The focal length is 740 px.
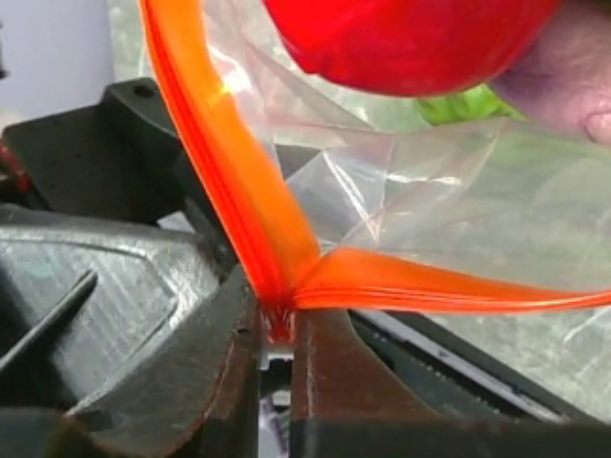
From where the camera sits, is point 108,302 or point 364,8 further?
point 108,302

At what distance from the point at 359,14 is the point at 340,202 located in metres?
0.075

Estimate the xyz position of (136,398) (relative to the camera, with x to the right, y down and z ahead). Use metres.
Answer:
(-0.019, 0.019, 0.084)

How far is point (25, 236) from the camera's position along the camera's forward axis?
0.176 metres

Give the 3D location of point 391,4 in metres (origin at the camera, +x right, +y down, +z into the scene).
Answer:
(0.017, -0.045, 0.145)

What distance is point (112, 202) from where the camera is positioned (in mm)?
236

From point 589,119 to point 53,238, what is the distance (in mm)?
131

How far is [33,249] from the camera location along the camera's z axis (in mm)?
175

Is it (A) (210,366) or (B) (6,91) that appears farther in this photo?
(B) (6,91)

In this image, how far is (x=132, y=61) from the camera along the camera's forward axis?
0.621 metres

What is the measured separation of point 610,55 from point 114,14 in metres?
0.524

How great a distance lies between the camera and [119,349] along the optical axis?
0.559 ft

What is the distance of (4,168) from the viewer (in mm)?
228

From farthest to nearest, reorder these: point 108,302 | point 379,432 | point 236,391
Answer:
point 108,302, point 236,391, point 379,432

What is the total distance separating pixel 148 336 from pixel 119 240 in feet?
0.072

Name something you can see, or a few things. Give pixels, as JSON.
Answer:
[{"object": "orange-red zipper", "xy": [187, 65]}]

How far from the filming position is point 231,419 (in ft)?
0.272

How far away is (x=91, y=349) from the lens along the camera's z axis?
17.6 centimetres
